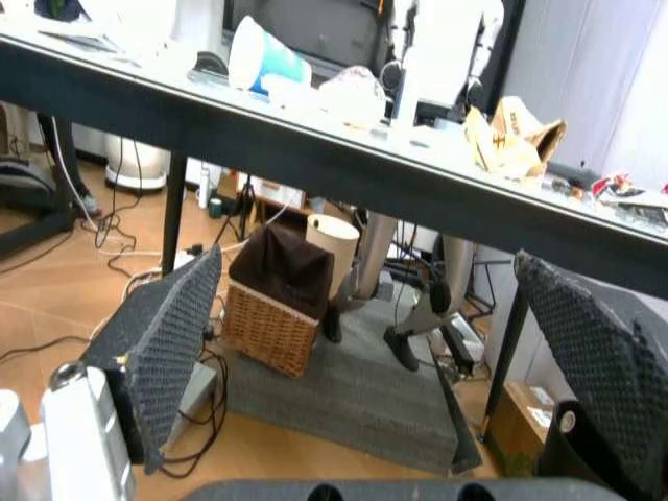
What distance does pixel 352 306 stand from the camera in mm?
1249

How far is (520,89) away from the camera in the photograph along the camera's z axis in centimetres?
202.6

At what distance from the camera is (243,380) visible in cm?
109.2

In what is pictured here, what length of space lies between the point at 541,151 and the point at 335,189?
339mm

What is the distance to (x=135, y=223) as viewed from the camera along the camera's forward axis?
202.8 cm

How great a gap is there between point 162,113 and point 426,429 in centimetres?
105.6

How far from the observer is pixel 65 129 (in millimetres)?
1626

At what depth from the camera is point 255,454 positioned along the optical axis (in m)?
1.01

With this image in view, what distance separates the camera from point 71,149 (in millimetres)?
1712

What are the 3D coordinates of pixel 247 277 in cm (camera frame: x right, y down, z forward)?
(-26.4, 6.1, 107.2)

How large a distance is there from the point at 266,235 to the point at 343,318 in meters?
0.44

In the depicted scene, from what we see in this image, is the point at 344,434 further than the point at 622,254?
Yes

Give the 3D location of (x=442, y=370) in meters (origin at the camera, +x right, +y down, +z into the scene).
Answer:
(0.483, 0.388, 1.473)

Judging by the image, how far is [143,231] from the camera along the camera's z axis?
198.7cm

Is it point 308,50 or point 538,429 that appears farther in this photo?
point 308,50

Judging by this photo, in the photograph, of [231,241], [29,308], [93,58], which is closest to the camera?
[93,58]

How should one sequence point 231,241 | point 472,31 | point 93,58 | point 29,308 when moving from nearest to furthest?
point 93,58, point 472,31, point 29,308, point 231,241

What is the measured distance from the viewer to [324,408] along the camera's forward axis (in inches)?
43.01

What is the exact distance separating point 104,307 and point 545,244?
5.029 feet

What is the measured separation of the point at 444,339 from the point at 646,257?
55.22 inches

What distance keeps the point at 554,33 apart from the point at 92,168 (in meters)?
3.12

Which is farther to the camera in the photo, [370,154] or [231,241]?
[231,241]

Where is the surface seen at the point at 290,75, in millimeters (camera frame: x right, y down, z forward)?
(-66, -214, 551)
